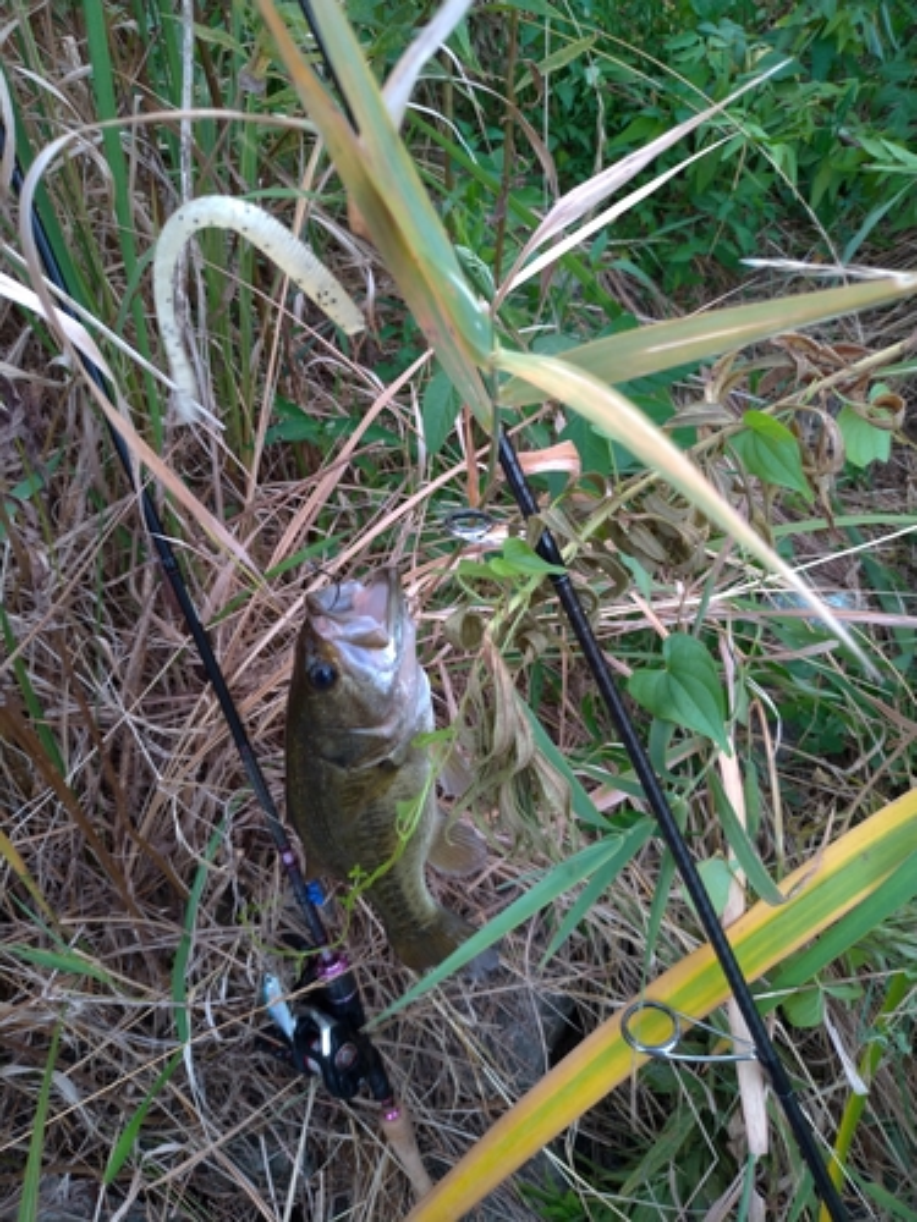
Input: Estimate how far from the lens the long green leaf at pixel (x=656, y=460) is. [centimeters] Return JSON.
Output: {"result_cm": 89.4}
